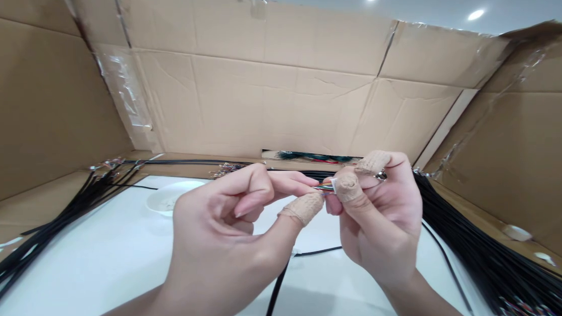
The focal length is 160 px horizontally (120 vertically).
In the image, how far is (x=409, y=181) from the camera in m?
0.108

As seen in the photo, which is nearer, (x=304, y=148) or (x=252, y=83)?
(x=252, y=83)

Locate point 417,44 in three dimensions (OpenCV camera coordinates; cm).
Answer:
(39.5, -43.8, 39.3)

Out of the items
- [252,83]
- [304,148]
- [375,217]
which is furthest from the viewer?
[304,148]

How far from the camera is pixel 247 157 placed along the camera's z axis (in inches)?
27.16

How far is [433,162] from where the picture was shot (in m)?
0.626

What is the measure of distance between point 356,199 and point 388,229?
0.085 ft

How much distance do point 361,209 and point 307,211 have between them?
0.036 meters

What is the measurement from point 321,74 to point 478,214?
738 millimetres

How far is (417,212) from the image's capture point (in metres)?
0.103

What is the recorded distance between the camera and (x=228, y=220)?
0.117m

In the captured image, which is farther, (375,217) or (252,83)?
(252,83)

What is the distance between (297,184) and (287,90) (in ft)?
1.656

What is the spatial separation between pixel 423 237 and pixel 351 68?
2.085 feet

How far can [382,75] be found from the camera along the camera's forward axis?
45.4cm

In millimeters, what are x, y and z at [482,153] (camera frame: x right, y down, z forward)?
(680, -17, 475)

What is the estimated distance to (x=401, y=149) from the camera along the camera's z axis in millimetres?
619

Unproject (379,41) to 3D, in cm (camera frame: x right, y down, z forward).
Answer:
(27.9, -43.9, 39.5)

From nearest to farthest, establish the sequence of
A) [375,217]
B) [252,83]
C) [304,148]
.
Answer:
[375,217]
[252,83]
[304,148]

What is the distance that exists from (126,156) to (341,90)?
82.7 centimetres

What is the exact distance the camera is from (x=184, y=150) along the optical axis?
0.698 metres

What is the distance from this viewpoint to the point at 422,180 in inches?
20.64
